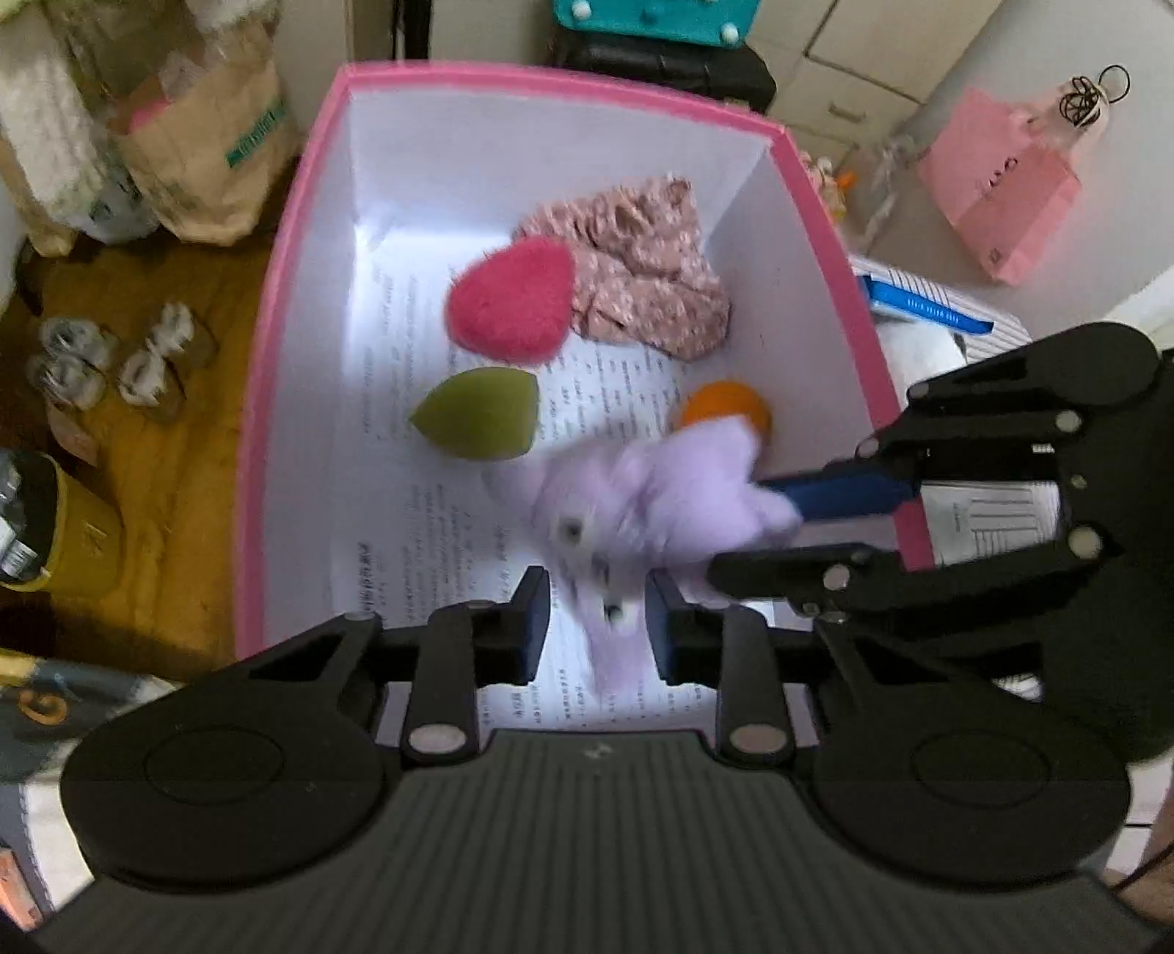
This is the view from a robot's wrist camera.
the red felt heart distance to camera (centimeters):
24
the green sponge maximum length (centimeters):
5
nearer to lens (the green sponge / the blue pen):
green sponge
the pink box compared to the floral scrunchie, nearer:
pink box
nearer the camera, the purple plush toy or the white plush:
purple plush toy
